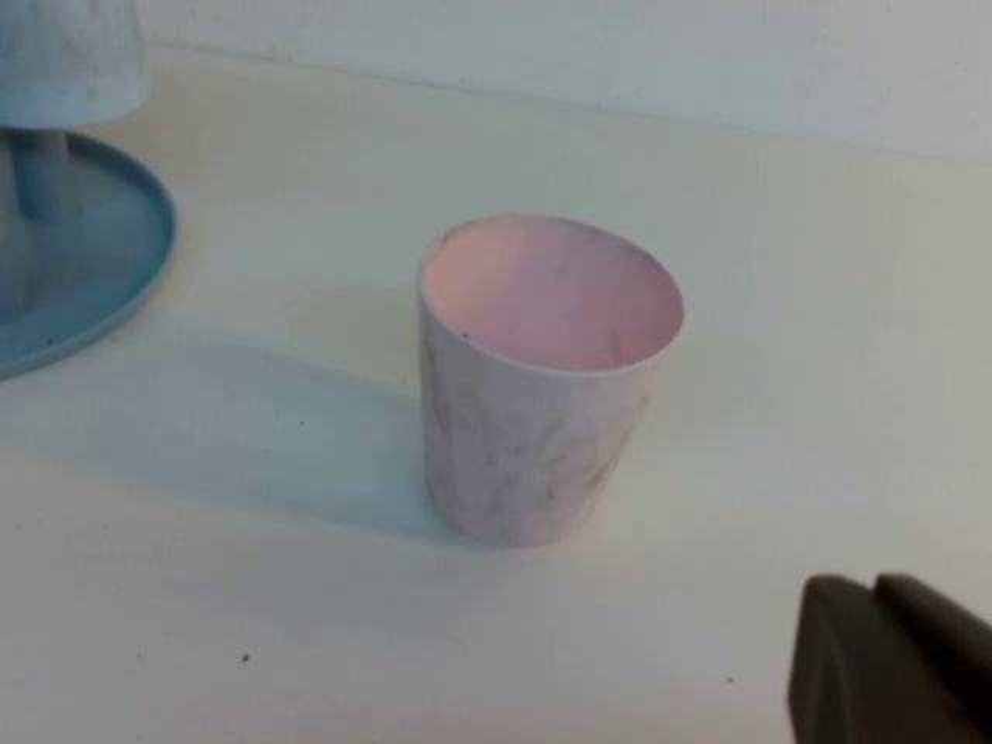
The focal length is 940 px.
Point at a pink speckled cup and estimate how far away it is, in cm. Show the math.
Location: (549, 316)
Edge pixels: (549, 219), (556, 539)
Span in the image = √((556 - 549)² + (539 - 219)²) = 320 px
Actual span ≈ 10.5 cm
Distance = focal length · actual span / span in the image = 940 · 10.5 / 320 = 30.8 cm
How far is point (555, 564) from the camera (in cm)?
31.3
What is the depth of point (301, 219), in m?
0.449
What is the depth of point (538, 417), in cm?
25.6
